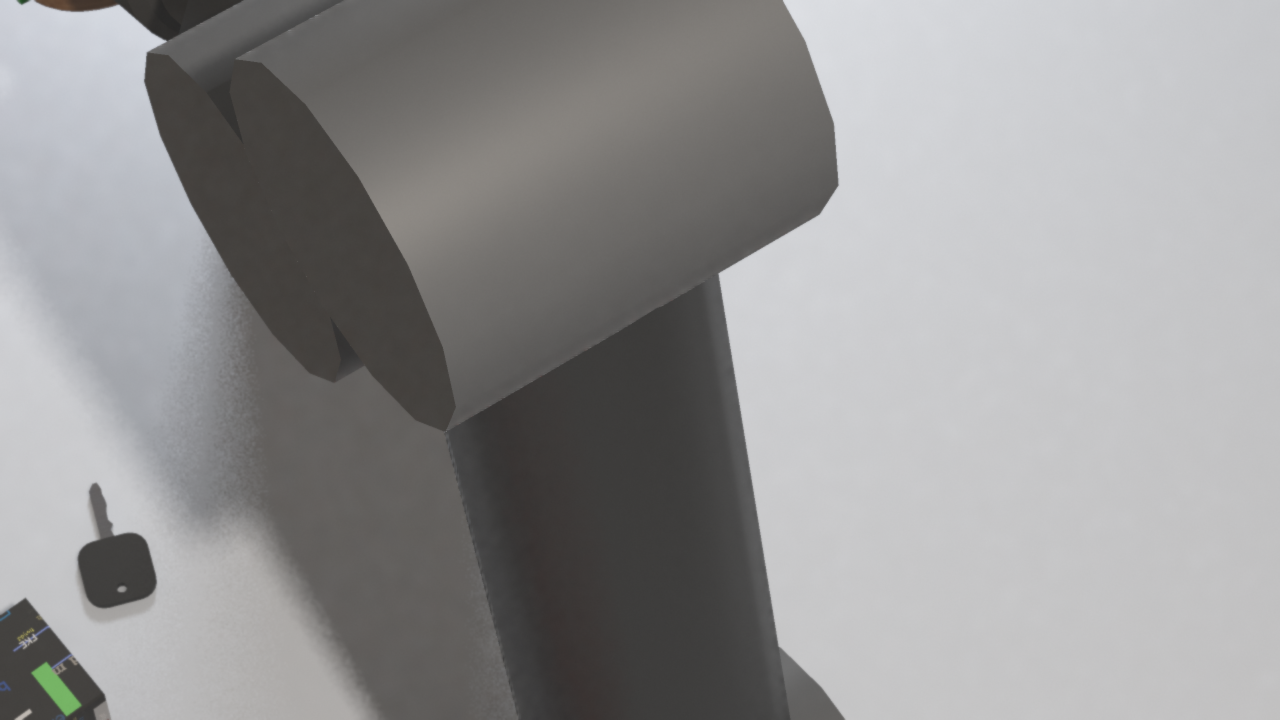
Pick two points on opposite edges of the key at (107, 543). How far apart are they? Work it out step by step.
Physical size ≈ 2.4 cm
Edges: (79, 551), (140, 535)
Size in the image = sqrt((140 - 79)^2 + (551 - 535)^2) = 63 px
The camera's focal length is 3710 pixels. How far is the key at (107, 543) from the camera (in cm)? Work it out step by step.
Distance from the camera = focal length * physical size / size in the image = 3710 * 2.4 / 63 = 141.3 cm
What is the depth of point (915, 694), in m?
1.410
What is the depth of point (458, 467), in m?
1.028
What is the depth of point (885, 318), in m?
1.484
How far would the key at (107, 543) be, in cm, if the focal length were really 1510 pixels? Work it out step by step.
Distance from the camera = focal length * physical size / size in the image = 1510 * 2.4 / 63 = 57.5 cm
